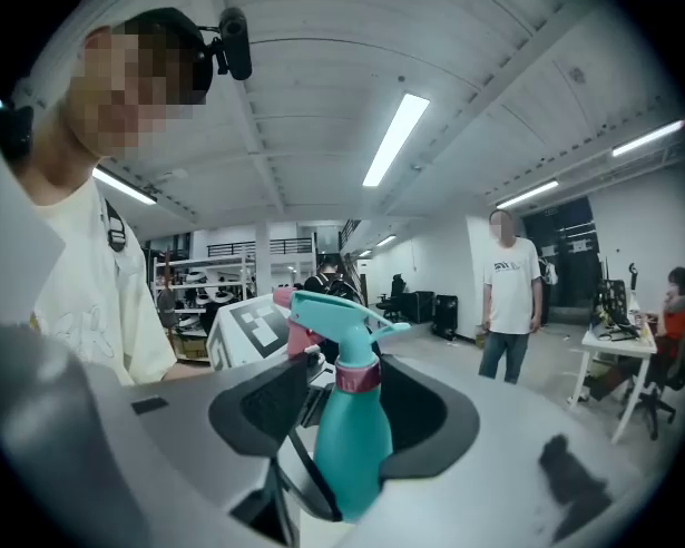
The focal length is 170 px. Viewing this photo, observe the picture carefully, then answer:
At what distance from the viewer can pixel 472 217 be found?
280.4 centimetres

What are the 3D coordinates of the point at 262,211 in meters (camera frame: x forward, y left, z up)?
(3.152, 1.654, 1.300)

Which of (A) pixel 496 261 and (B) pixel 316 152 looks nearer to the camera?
(A) pixel 496 261

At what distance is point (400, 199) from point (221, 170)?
9.526 feet

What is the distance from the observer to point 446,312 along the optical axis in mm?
3326

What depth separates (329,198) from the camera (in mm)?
3072

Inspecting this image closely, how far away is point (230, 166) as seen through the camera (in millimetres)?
1759

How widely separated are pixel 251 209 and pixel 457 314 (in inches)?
190.40

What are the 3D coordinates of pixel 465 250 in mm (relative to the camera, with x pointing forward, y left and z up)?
(2887, -2426, 473)

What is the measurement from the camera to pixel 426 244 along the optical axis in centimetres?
402.4

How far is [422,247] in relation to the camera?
4.140m

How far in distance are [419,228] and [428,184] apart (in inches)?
68.35

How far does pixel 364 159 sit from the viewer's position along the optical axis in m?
2.028

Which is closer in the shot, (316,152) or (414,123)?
(414,123)

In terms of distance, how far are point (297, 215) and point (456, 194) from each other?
131.68 inches

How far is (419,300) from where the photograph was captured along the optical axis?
12.550ft

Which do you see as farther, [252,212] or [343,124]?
[252,212]

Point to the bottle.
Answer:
(348, 434)
